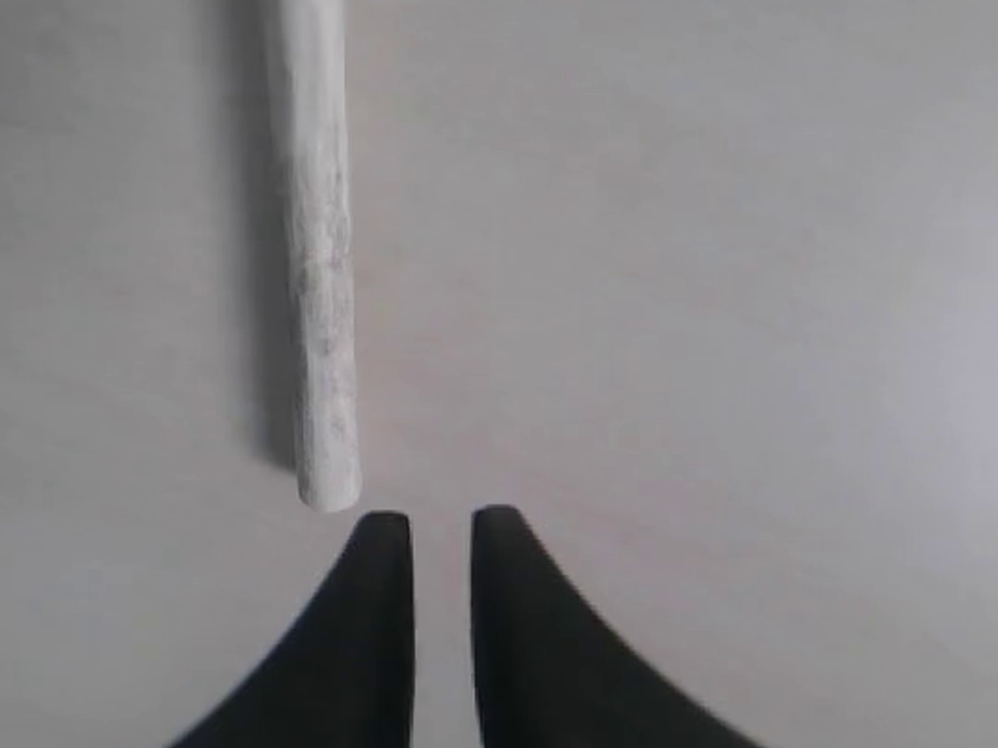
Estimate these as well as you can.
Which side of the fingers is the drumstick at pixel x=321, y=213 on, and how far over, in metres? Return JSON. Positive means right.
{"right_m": -0.021}

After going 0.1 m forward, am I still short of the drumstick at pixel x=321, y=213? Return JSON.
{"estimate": false}

